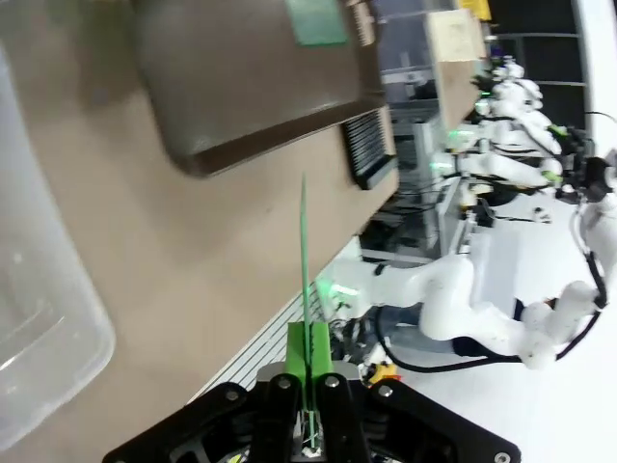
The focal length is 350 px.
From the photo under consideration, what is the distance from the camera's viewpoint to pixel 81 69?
30.2 centimetres

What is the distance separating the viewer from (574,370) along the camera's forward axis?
160.2 centimetres

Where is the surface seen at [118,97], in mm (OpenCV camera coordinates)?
(-228, -165, 349)

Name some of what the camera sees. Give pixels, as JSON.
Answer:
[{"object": "circuit board", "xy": [304, 242]}]

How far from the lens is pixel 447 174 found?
185.2 cm

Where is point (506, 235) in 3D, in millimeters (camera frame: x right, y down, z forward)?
(1754, -2, 2750)

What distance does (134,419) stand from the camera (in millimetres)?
398

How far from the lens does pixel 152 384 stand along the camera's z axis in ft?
1.392

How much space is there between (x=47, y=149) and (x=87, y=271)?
0.145 metres

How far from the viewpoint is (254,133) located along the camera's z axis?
337 mm

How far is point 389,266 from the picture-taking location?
0.982 metres

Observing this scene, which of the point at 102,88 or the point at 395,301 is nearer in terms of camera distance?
the point at 102,88

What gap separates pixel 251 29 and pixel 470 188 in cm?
247.2

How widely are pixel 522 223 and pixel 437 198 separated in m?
1.574

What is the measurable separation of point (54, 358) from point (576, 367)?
96.95 inches

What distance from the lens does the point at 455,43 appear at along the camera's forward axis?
1453 millimetres

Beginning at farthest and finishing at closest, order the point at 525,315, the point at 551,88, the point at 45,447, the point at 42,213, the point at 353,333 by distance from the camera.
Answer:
1. the point at 551,88
2. the point at 353,333
3. the point at 525,315
4. the point at 45,447
5. the point at 42,213

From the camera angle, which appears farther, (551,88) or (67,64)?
(551,88)
